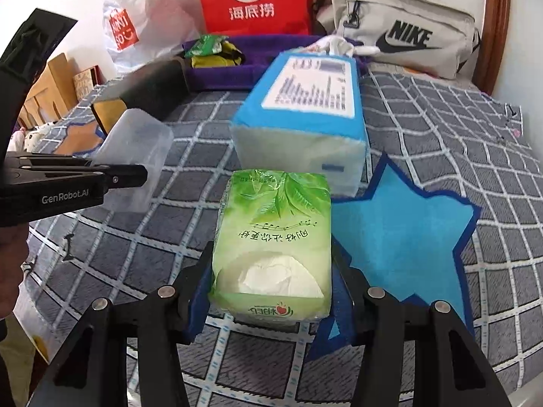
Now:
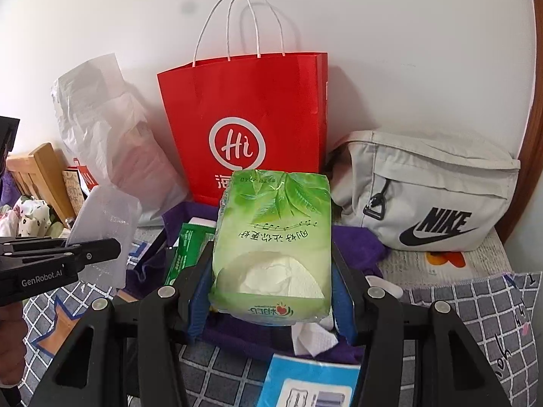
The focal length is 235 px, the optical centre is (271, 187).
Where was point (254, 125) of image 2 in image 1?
out of view
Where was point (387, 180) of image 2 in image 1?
[357, 2]
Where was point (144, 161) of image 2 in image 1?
[172, 7]
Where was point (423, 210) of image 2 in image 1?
[389, 21]
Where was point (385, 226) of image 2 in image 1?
[362, 34]
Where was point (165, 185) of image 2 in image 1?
[186, 26]
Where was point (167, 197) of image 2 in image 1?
[187, 35]
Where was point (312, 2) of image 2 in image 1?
out of view
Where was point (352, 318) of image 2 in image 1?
on the gripper
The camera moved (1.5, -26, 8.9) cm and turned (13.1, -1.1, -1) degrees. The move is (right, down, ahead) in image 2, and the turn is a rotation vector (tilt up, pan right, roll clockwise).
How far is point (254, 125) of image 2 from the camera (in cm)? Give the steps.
In image 1: out of view, so can't triangulate
Depth by eye ≈ 30.0 cm
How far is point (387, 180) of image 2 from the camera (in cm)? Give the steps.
In image 1: (357, 2)
Lens distortion: too large to triangulate
Depth by eye ≈ 30.2 cm
